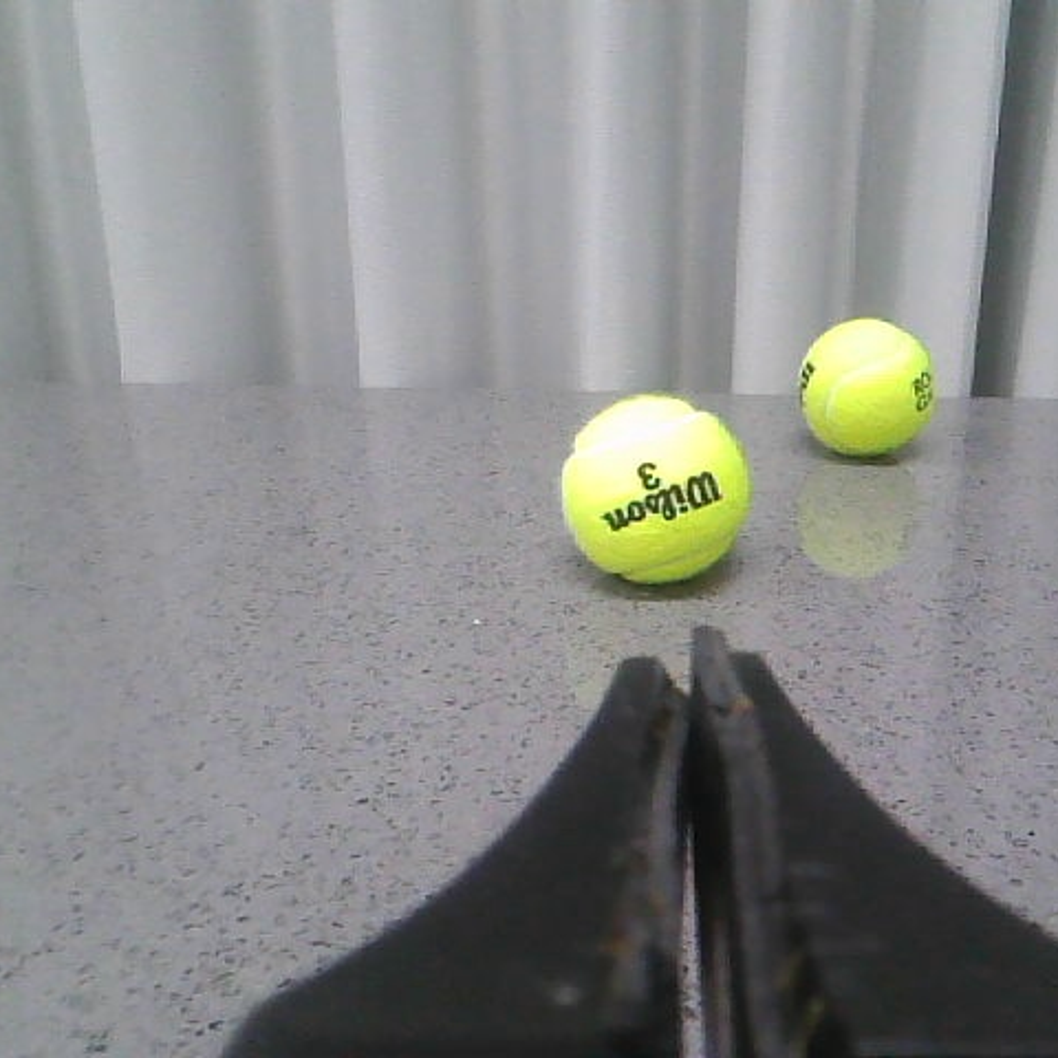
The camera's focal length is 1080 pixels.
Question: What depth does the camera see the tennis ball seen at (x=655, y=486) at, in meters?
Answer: 0.365 m.

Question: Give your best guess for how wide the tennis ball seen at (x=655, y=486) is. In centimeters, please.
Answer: 6.4 cm.

